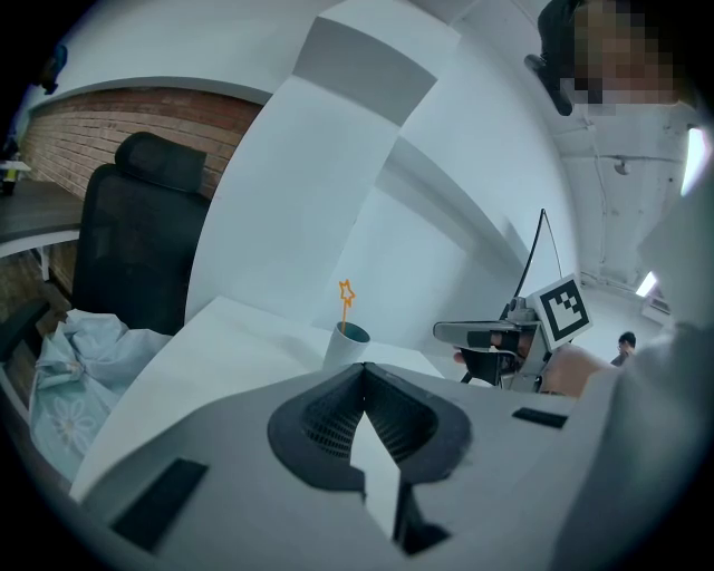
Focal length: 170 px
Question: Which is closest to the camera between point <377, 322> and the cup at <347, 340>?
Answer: The cup at <347, 340>.

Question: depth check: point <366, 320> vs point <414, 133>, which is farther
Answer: Point <366, 320>.

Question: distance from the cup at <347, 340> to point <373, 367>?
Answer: About 8.3 inches.

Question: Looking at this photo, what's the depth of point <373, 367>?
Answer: About 4.0 inches.

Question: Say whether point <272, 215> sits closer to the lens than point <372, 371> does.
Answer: No.

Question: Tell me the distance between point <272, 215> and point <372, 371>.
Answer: About 18.1 inches.

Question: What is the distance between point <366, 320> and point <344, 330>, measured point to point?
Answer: About 16.7 inches.

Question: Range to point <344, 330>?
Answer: About 14.4 inches.

